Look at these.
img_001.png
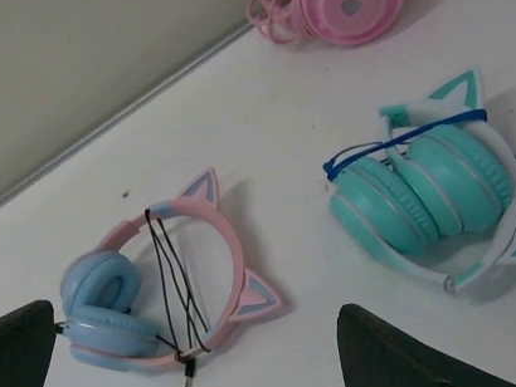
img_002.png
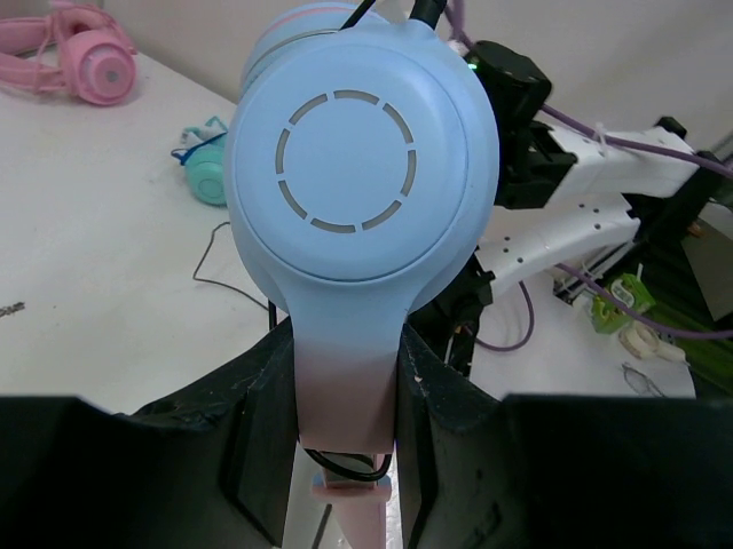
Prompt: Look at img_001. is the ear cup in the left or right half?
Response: right

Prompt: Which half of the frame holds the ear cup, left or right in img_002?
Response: left

